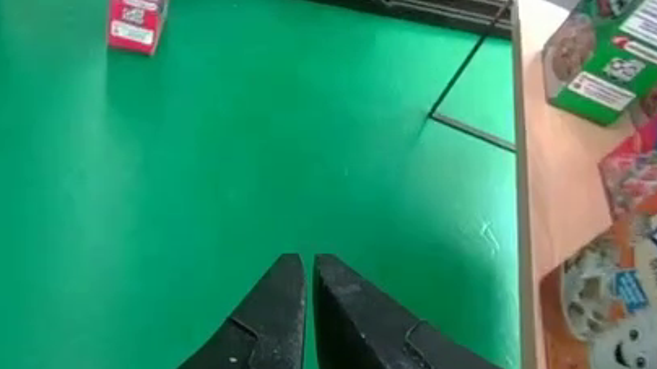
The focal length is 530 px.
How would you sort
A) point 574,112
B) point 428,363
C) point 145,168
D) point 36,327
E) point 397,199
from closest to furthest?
point 428,363 < point 36,327 < point 574,112 < point 145,168 < point 397,199

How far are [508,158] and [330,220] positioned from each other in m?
0.231

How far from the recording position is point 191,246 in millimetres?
366

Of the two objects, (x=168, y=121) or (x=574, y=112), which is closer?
(x=574, y=112)

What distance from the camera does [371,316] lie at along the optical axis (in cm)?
7.7

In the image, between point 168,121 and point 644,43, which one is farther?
point 168,121

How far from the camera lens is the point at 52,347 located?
0.290 meters

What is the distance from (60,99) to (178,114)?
94 millimetres

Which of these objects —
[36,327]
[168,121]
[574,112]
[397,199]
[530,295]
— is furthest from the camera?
[397,199]

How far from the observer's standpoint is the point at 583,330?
0.212 metres

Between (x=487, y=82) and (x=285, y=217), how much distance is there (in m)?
0.346

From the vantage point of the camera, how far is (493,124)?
587 mm

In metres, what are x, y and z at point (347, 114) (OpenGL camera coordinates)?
(0.016, 0.068, -0.518)

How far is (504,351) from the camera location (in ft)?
1.338

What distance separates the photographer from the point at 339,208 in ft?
1.435

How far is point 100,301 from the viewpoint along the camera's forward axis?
31.7 centimetres

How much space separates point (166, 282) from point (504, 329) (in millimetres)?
259

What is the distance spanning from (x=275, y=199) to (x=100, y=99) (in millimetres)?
168

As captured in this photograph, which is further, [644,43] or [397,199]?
[397,199]

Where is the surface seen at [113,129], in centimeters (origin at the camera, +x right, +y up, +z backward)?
(-17.2, 4.4, -40.6)

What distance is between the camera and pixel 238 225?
392 millimetres

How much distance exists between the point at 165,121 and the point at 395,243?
0.215 metres

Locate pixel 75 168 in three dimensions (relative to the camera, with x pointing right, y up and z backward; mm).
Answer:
(-187, 12, -371)
